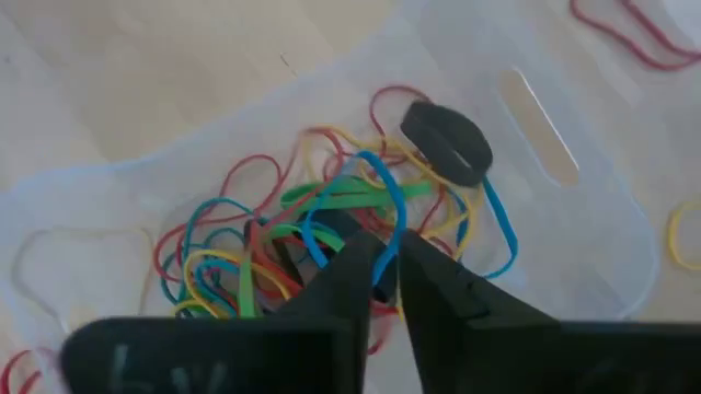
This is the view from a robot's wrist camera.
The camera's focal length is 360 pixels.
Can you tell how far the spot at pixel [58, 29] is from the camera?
~201 millimeters
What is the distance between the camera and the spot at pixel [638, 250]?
~205 millimeters
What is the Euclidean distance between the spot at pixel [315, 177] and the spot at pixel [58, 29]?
~170 millimeters
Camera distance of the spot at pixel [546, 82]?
~213 millimeters
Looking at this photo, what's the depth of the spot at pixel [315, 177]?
~197 millimeters
